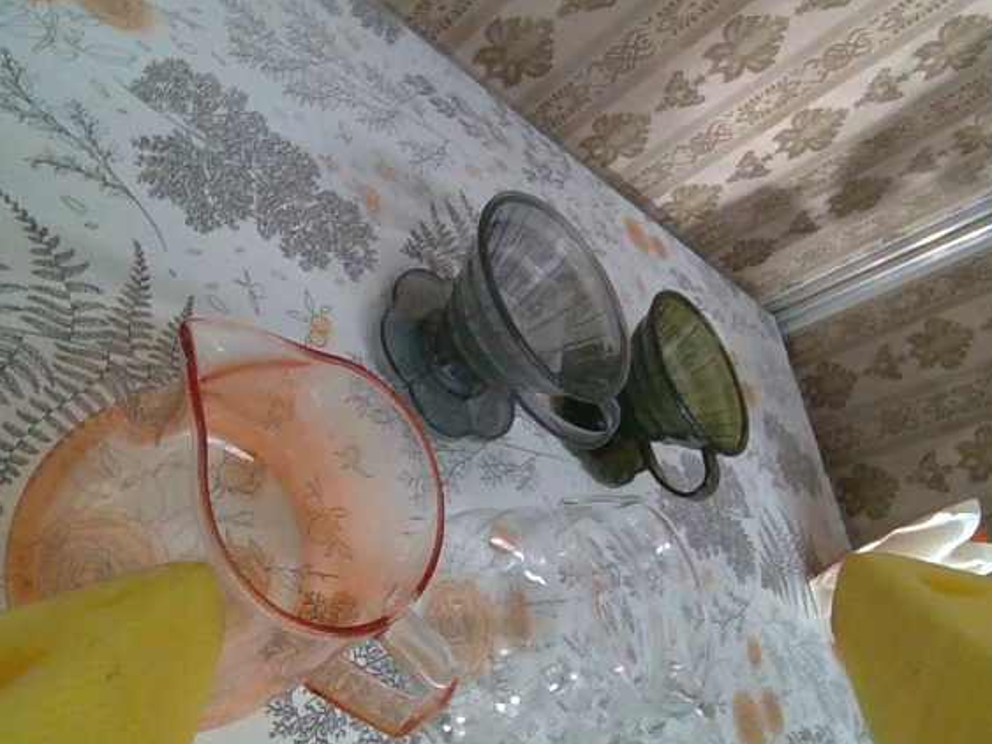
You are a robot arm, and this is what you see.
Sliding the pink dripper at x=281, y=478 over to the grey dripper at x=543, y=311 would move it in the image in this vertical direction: up.
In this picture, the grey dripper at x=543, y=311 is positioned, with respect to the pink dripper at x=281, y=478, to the right.
